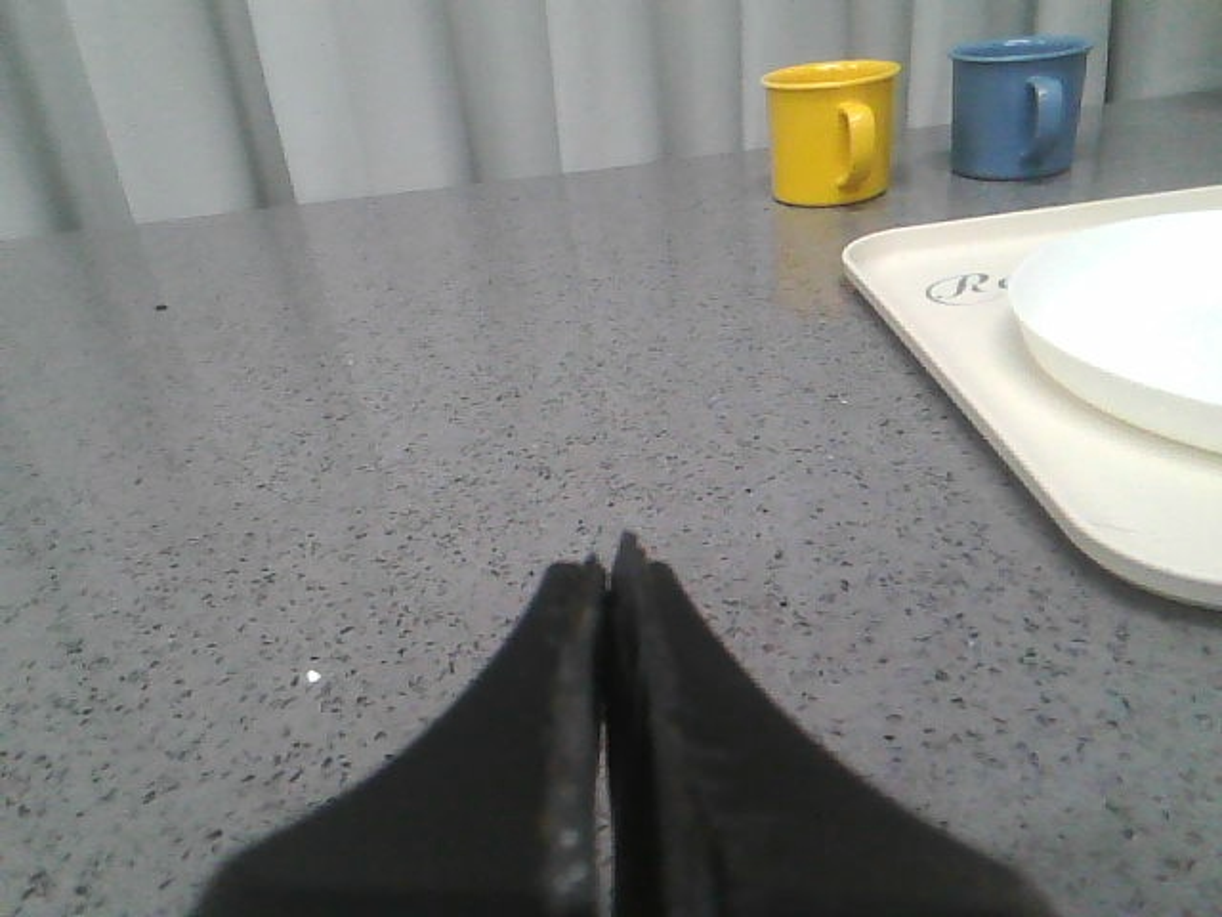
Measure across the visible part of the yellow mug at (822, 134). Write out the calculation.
Physical size ≈ 6.7 cm
Edge pixels: (771, 139), (891, 128)
Size in the image = √((891 - 771)² + (139 - 128)²) = 121 px
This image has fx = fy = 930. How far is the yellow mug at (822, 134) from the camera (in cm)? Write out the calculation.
Depth = focal length · physical size / size in the image = 930 · 6.7 / 121 = 51.5 cm
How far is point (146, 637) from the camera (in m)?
0.249
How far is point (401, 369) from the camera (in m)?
0.396
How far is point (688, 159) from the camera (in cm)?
71.4
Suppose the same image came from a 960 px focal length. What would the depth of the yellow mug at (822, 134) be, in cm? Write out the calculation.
Depth = focal length · physical size / size in the image = 960 · 6.7 / 121 = 53.2 cm
